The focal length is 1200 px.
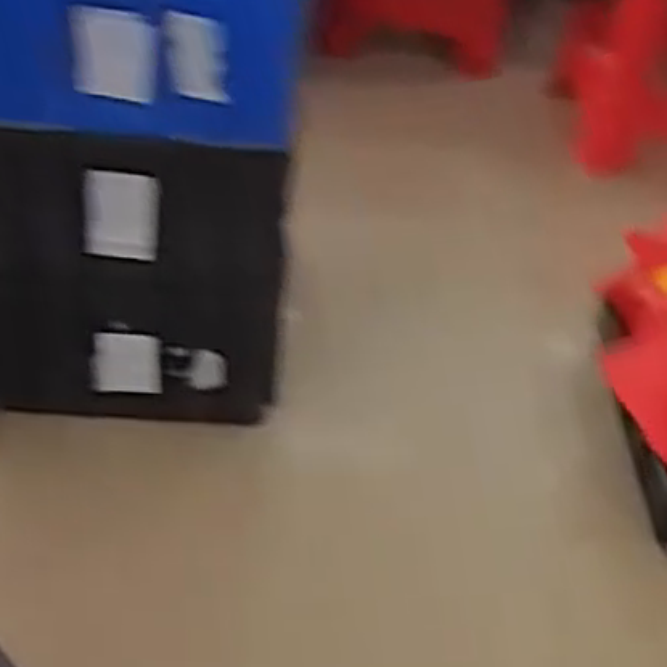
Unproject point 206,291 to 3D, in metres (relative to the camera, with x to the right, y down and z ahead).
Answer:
(-0.163, -0.054, 1.556)

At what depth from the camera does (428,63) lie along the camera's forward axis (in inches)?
99.37

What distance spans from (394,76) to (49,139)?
4.051 feet

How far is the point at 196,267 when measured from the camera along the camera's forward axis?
1.542 meters

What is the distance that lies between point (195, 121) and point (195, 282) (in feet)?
0.746

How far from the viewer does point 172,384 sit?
1.681 meters

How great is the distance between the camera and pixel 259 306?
1566 mm

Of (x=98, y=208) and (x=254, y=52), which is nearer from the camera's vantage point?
(x=254, y=52)

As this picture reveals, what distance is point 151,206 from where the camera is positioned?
1.500m

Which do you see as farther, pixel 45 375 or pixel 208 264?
pixel 45 375

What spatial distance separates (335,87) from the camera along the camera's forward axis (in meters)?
2.628

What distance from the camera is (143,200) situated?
1.496m

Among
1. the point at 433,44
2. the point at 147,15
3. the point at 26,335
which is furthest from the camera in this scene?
the point at 433,44

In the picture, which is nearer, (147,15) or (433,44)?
(147,15)

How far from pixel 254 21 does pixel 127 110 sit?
20.5 cm

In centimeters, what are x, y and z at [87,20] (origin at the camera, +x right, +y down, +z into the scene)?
(-27.7, -35.5, 135.9)

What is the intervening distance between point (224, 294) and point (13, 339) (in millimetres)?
333

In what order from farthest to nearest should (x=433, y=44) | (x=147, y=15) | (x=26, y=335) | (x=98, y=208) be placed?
(x=433, y=44) → (x=26, y=335) → (x=98, y=208) → (x=147, y=15)

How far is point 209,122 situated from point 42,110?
20.2 cm

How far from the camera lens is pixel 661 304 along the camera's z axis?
1.696 metres

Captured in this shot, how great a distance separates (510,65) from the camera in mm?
2385

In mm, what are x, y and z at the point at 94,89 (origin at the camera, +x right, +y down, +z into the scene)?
(-280, -287, 1411)

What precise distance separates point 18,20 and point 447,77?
4.252 ft
